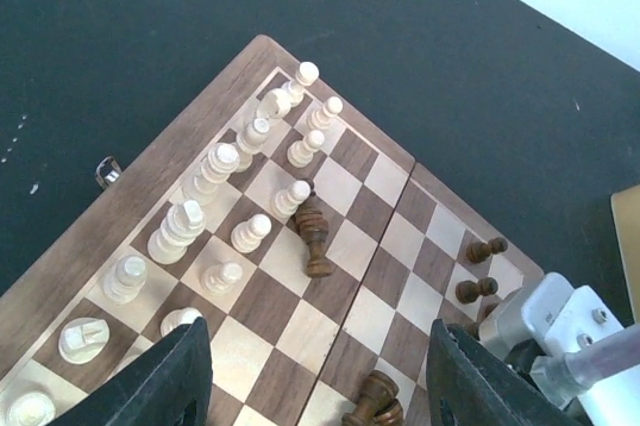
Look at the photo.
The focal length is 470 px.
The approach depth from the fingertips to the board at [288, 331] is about 0.118 m.
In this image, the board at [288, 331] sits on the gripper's left.
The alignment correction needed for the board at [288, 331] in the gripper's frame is 0.018 m to the left and 0.103 m down.
